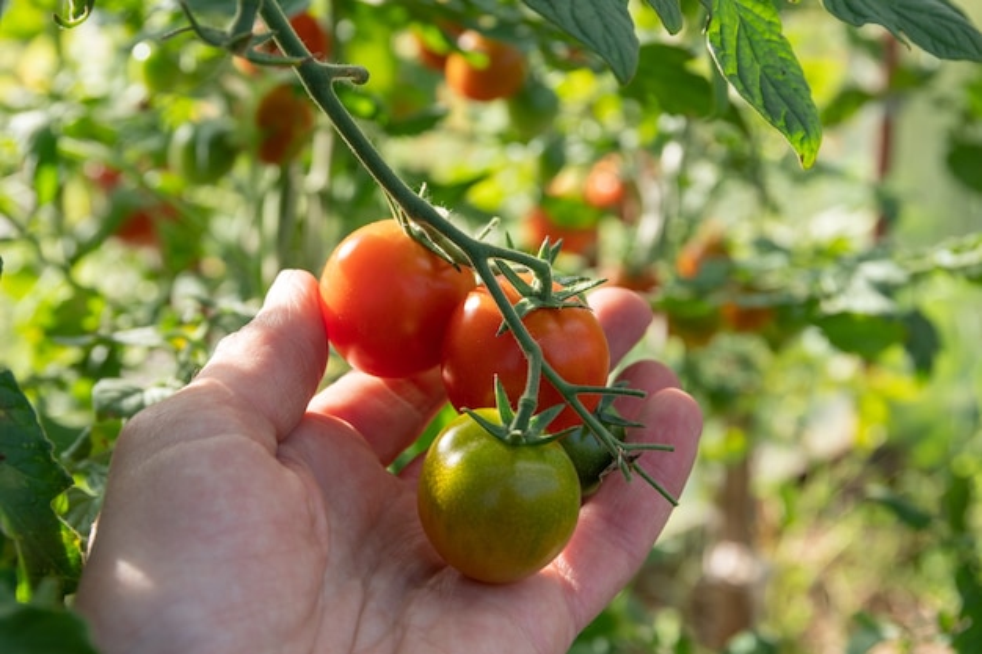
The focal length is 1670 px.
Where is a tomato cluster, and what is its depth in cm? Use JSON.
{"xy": [474, 352], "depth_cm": 38.8}
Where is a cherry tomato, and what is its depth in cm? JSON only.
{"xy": [496, 502], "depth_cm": 36.7}
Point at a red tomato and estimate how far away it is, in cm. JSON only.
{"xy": [509, 361], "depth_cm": 38.7}
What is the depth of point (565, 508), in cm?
37.3
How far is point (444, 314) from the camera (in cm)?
40.7
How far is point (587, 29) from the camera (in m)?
0.312
